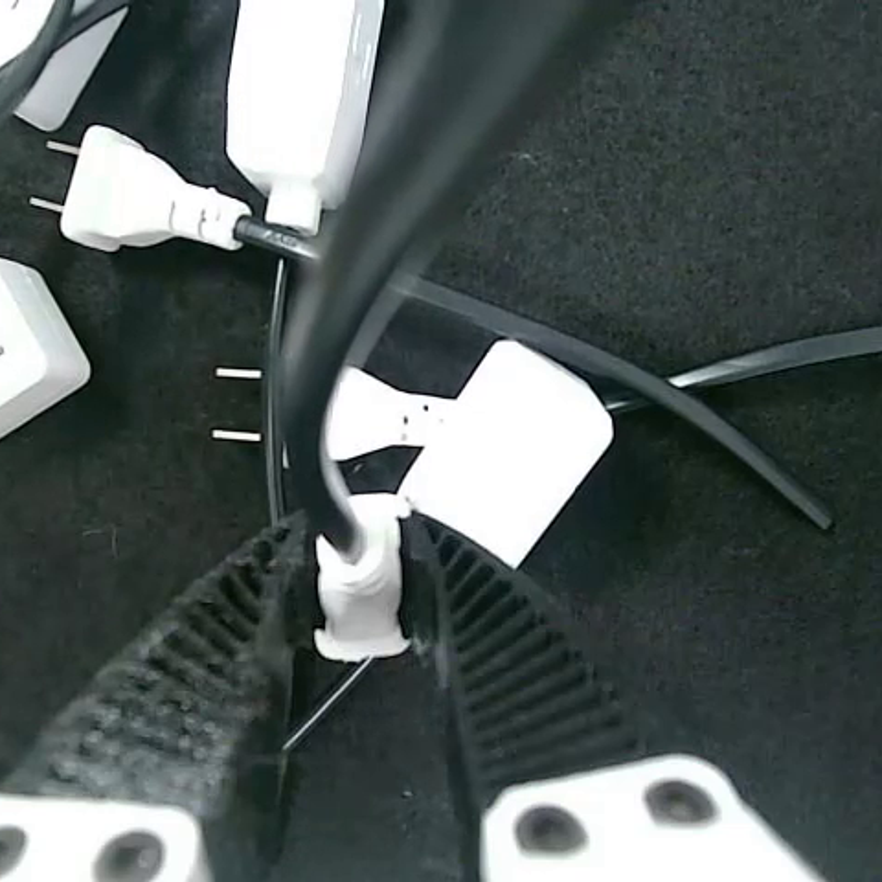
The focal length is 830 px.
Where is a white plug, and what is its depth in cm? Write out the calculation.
Location: (361, 614)
Endpoints: (318, 578), (401, 578)
Size in pixels = 401 - 318 = 83 px
Real size: about 1.2 cm
Depth = focal length * real size / size in pixels = 830 * 1.2 / 83 = 12.0 cm
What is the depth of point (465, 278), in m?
0.17
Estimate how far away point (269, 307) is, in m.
0.18
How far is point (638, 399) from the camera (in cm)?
16.2
